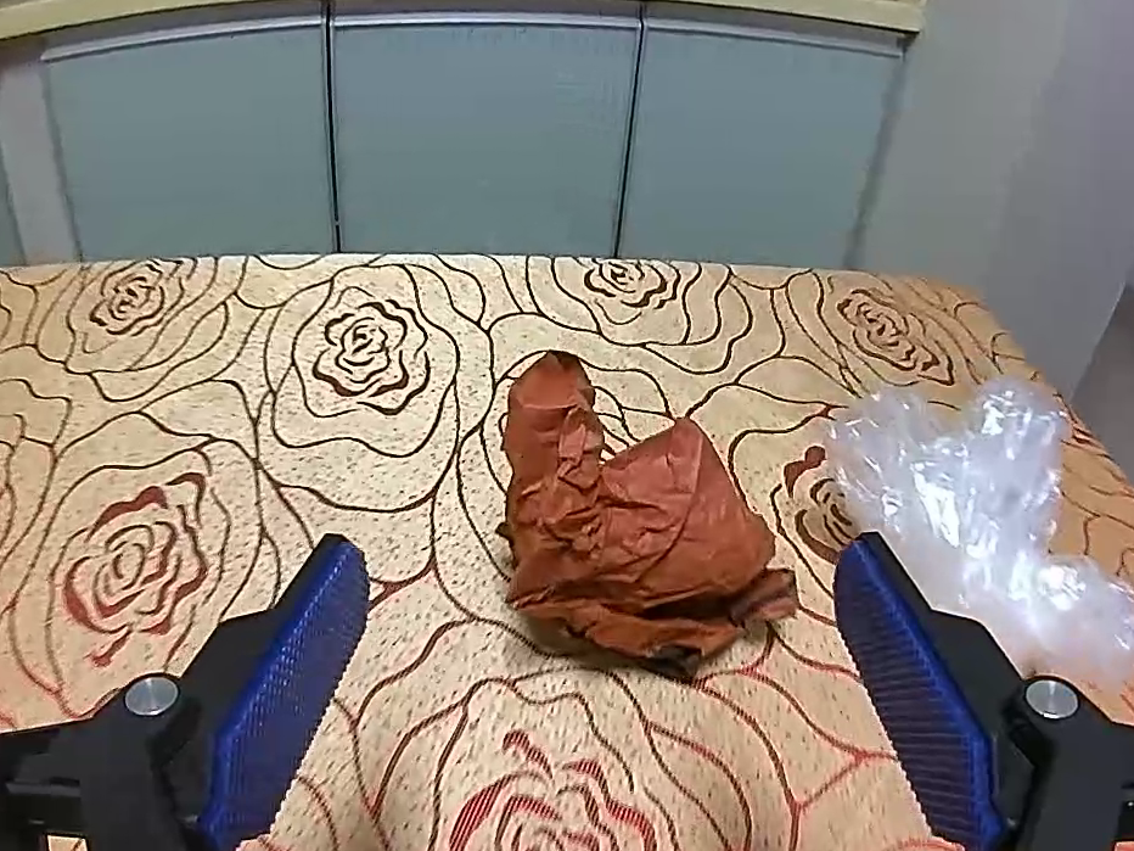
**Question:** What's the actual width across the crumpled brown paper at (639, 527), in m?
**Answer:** About 0.064 meters across.

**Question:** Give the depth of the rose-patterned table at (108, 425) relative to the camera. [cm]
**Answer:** 26.3 centimeters from the camera.

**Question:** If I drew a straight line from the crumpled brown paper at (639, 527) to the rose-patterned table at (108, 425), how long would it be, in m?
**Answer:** 0.227 meters

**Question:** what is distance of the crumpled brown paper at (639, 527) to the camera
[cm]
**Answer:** About 18.4 centimeters from the camera.

